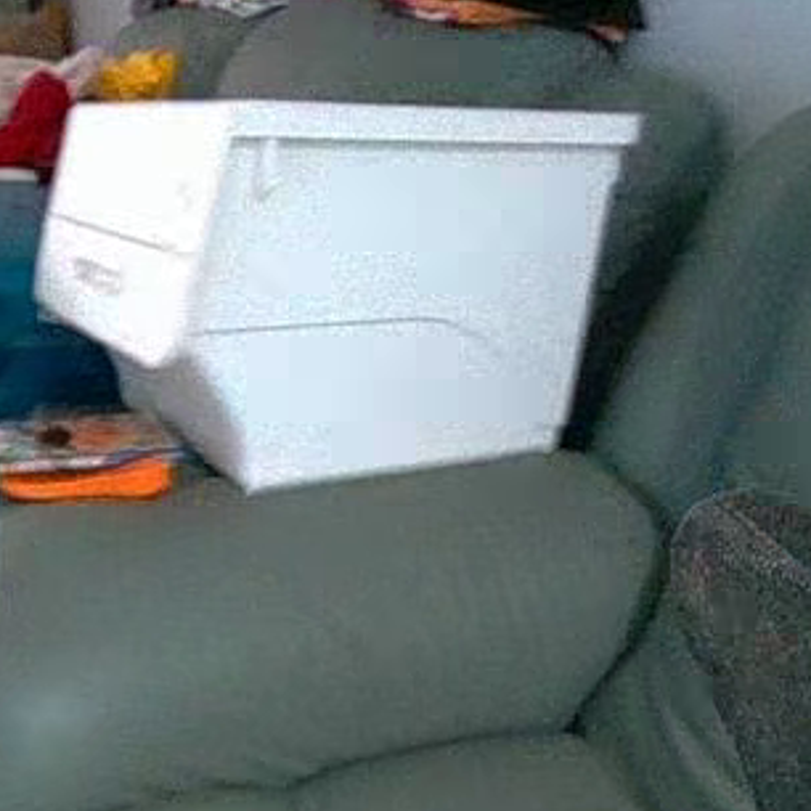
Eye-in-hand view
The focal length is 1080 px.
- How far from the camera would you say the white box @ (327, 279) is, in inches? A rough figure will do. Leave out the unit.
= 31
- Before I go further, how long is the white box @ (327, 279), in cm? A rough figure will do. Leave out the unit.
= 49
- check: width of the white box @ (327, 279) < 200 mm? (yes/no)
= no
